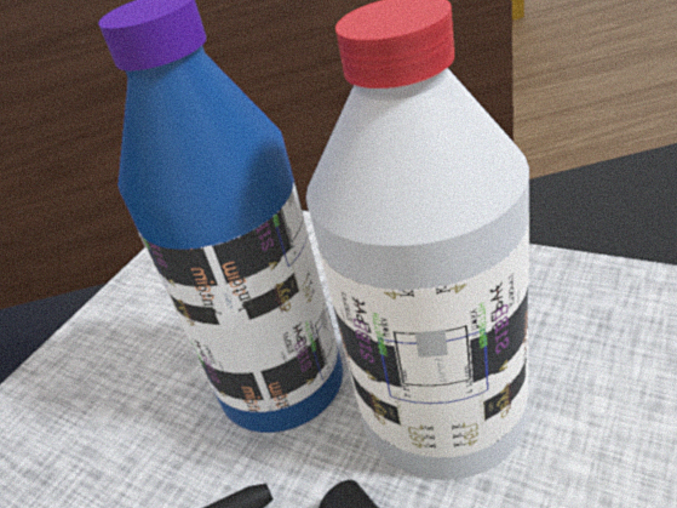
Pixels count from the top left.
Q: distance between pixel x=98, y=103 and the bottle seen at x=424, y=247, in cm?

53 centimeters

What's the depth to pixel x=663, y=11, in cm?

250 centimeters

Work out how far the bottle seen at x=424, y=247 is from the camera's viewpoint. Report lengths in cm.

17 centimeters

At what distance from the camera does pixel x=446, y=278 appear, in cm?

18 centimeters

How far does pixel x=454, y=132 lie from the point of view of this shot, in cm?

17 centimeters

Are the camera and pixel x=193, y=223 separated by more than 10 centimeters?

yes

